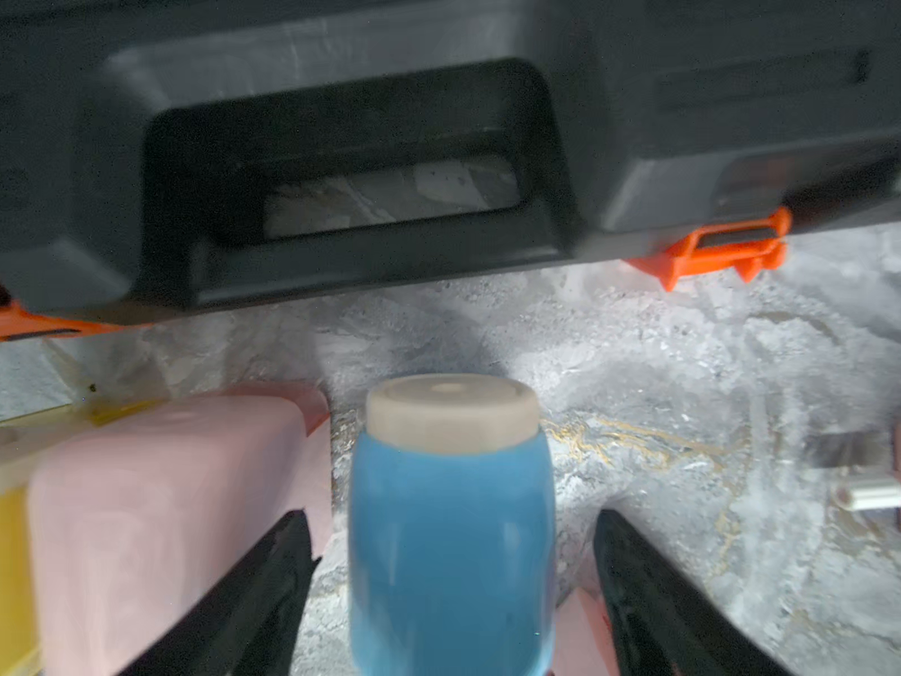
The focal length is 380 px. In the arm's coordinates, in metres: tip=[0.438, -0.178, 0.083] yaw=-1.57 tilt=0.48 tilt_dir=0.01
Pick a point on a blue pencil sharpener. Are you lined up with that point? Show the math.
Blue pencil sharpener: pixel (451, 567)
Spot straight below the gripper: (454, 534)
Gap right in the image ≈ 0.000 m
Gap up in the image ≈ -0.001 m
Image right, in the arm's axes = (cos(yaw), sin(yaw)) = (cos(-1.57), sin(-1.57)) = (0.001, -1.000)
Image up, in the arm's axes = (-sin(yaw), cos(yaw)) = (1.000, 0.001)
Move = gap right × image right + gap up × image up = 0.000 × (0.001, -1.000) + (-0.001) × (1.000, 0.001) = (-0.001, 0.000) m
Target = tip + move = (0.438, -0.178) + (-0.001, 0.000) = (0.437, -0.178) m
Length of the move = √((-0.001)² + 0.000²) = 0.001 m
Lined up (within 0.02 m)? 0.001 < 0.02, so yes
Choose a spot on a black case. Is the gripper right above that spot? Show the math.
Black case: pixel (330, 116)
Spot straight below the gripper: (454, 534)
Gap right in the image ≈ -0.035 m
Gap up in the image ≈ 0.105 m
Image right, in the arm's axes = (cos(yaw), sin(yaw)) = (cos(-1.57), sin(-1.57)) = (0.001, -1.000)
Image up, in the arm's axes = (-sin(yaw), cos(yaw)) = (1.000, 0.001)
Move = gap right × image right + gap up × image up = -0.035 × (0.001, -1.000) + 0.105 × (1.000, 0.001) = (0.105, 0.035) m
Target = tip + move = (0.438, -0.178) + (0.105, 0.035) = (0.543, -0.143) m
Length of the move = √(0.105² + 0.035²) = 0.111 m
Lined up (within 0.02 m)? 0.111 ≥ 0.02, so no
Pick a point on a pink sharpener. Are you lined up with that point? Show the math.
Pink sharpener: pixel (167, 502)
Spot straight below the gripper: (454, 534)
Gap right in the image ≈ -0.069 m
Gap up in the image ≈ 0.010 m
Image right, in the arm's axes = (cos(yaw), sin(yaw)) = (cos(-1.57), sin(-1.57)) = (0.001, -1.000)
Image up, in the arm's axes = (-sin(yaw), cos(yaw)) = (1.000, 0.001)
Move = gap right × image right + gap up × image up = -0.069 × (0.001, -1.000) + 0.010 × (1.000, 0.001) = (0.010, 0.069) m
Target = tip + move = (0.438, -0.178) + (0.010, 0.069) = (0.448, -0.109) m
Length of the move = √(0.010² + 0.069²) = 0.070 m
Lined up (within 0.02 m)? 0.070 ≥ 0.02, so no
